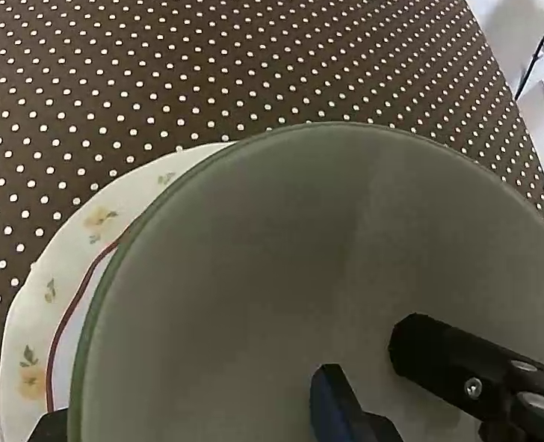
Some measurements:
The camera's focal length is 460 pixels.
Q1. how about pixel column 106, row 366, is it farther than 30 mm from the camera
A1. Yes

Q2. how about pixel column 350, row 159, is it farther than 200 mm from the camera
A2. No

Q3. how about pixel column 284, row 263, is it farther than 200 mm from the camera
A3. No

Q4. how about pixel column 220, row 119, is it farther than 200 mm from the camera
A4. Yes

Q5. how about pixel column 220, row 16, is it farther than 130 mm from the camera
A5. Yes

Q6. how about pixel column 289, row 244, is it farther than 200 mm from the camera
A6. No

